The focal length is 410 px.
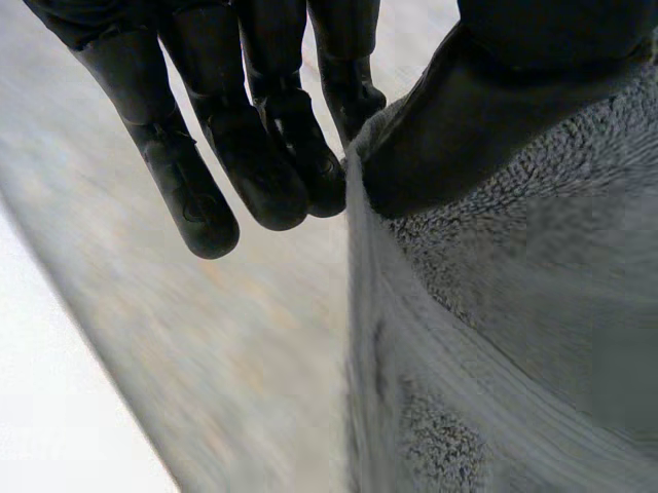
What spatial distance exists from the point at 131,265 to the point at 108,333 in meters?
0.11

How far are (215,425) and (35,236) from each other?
445mm

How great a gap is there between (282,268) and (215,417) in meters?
0.24

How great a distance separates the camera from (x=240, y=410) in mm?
593

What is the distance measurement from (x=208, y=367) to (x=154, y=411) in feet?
0.34

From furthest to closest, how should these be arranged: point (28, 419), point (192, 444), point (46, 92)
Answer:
point (46, 92) → point (192, 444) → point (28, 419)

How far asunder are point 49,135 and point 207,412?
21.73 inches

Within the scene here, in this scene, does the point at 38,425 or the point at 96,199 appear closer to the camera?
the point at 38,425

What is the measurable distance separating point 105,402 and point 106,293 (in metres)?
0.18

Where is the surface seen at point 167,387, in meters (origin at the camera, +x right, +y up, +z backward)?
(-0.249, -0.211, -0.614)

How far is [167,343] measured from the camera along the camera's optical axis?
2.055 feet

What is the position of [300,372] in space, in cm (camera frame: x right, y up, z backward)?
(-4.3, -18.0, -59.2)

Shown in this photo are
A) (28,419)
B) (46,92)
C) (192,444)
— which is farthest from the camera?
(46,92)

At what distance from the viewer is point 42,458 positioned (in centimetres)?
47.0

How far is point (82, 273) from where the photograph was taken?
66.0 cm

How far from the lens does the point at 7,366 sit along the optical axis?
0.52m

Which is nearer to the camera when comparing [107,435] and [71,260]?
[107,435]

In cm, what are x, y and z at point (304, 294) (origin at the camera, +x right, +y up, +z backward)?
(-3.8, -6.8, -61.5)

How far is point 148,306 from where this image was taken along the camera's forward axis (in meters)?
0.64

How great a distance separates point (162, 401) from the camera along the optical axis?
2.003ft

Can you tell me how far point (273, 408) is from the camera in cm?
58.7

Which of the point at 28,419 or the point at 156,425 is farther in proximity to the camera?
the point at 156,425

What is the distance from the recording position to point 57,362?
56.2 cm
